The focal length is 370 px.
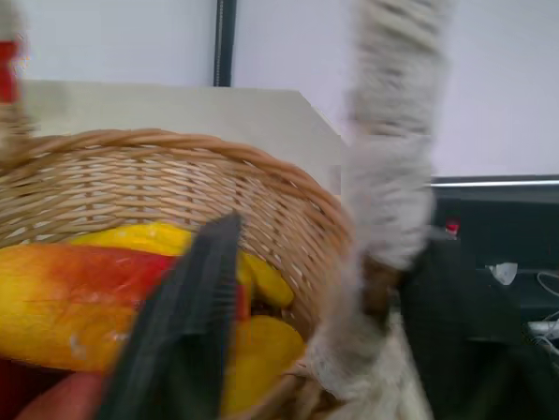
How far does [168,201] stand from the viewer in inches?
10.00

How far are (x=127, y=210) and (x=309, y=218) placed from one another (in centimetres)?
12.6

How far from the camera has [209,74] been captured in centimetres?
85.9

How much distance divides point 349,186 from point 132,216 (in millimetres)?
214

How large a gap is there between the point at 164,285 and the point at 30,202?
20.0 cm

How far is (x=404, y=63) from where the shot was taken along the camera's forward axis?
2.70 inches

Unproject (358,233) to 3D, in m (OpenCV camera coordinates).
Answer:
(0.016, 0.005, 0.075)

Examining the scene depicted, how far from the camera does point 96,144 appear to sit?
231 millimetres

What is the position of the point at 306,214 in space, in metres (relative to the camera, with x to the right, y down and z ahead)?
(0.016, 0.002, 0.225)

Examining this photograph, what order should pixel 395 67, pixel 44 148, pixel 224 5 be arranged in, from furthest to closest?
pixel 224 5 > pixel 44 148 > pixel 395 67

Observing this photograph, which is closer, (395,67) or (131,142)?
(395,67)

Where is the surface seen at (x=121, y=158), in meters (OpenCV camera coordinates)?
(-0.104, -0.034, 0.241)

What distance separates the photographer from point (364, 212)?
0.237 feet

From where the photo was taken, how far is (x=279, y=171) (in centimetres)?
23.1

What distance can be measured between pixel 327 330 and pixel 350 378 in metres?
0.013

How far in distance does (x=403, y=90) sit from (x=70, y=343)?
0.475 feet

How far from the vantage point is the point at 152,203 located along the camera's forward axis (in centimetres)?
25.4

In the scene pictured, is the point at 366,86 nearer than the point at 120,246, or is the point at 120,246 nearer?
the point at 366,86

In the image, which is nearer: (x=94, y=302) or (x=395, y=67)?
(x=395, y=67)

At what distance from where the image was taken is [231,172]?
0.248m

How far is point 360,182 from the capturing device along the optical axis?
0.237 ft

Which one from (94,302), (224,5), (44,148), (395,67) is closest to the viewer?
(395,67)

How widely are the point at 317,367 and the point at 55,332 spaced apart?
0.356ft
